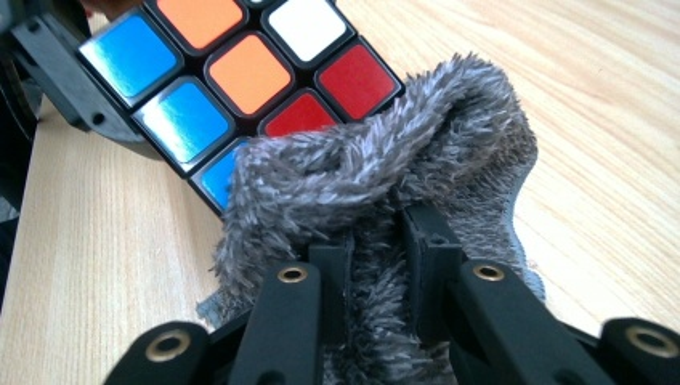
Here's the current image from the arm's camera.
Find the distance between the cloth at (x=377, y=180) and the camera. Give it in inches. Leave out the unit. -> 3.0
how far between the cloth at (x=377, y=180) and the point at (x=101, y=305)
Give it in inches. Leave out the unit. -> 6.2
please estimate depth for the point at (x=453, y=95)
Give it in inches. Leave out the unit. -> 3.3
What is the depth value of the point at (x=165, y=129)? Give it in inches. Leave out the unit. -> 3.9
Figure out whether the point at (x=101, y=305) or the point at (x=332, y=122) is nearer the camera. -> point at (x=332, y=122)
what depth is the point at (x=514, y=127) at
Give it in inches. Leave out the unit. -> 3.8
